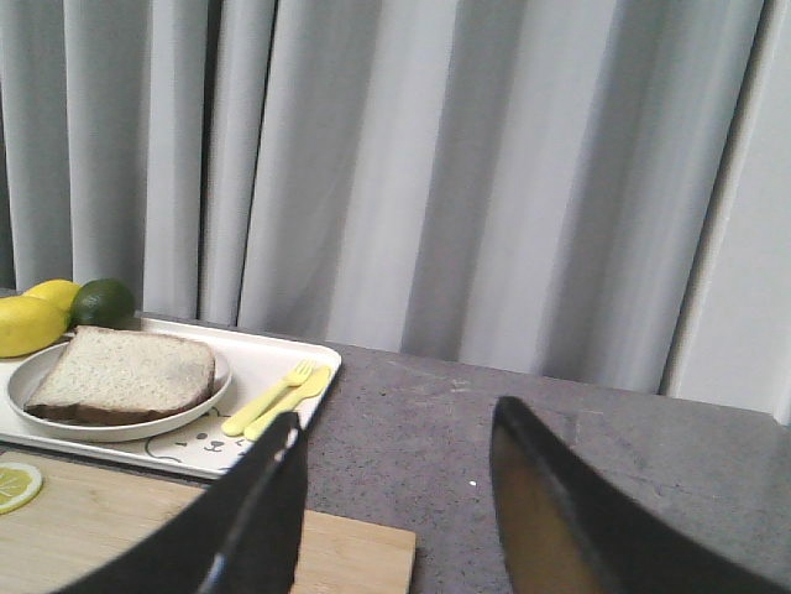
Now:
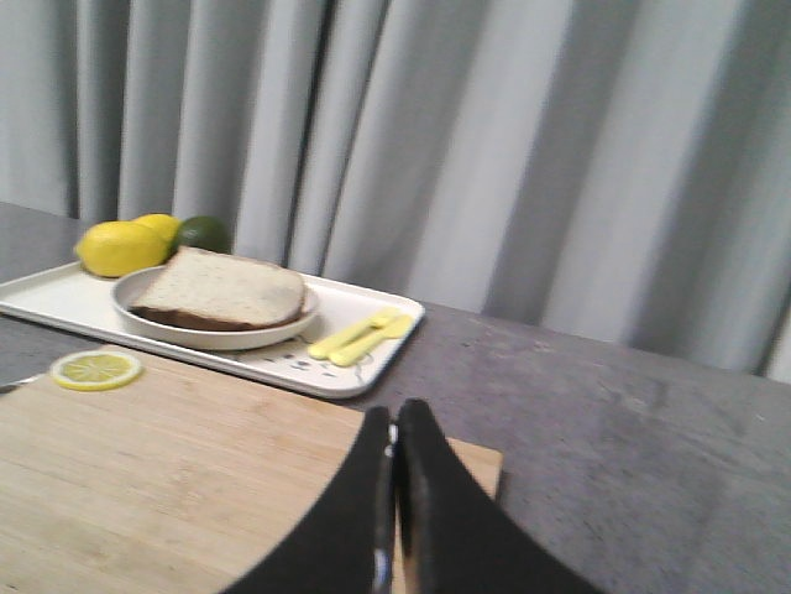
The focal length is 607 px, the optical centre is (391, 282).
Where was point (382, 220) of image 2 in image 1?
[295, 265]
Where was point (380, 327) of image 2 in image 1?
[297, 386]
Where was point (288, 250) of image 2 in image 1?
[200, 301]
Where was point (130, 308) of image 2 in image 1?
[27, 408]
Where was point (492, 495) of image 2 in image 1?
[405, 588]
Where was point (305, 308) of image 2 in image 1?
[217, 378]
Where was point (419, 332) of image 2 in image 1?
[337, 385]
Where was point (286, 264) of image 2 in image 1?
[198, 316]
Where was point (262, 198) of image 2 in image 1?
[168, 251]
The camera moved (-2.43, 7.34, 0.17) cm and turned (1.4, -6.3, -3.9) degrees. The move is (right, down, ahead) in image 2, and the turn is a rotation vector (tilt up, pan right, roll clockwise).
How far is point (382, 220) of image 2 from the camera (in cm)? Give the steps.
In image 1: (295, 265)
Lens distortion: small
Without the rotation = (295, 265) rotated by (-1.4, 6.3, 3.9) degrees = (363, 276)
Shift in y = 276 − 220 = 56 px
Pixels from centre = 276 − 282 = -6 px
Depth = (focal length × move down − pixels from centre × move ahead) / shift = (607 × 7.34 − (-6) × 0.17) / 56 = (4455.38 − (-1.02)) / 56 = 4456.4 / 56 = 79.6 cm
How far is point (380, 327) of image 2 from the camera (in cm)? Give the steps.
In image 1: (297, 386)
Lens distortion: small
Without the rotation = (297, 386) rotated by (-1.4, 6.3, 3.9) degrees = (357, 396)
Shift in y = 396 − 327 = 69 px
Pixels from centre = 396 − 282 = 114 px
Depth = (focal length × move down − pixels from centre × move ahead) / shift = (607 × 7.34 − 114 × 0.17) / 69 = (4455.38 − 19.38) / 69 = 4436 / 69 = 64.3 cm
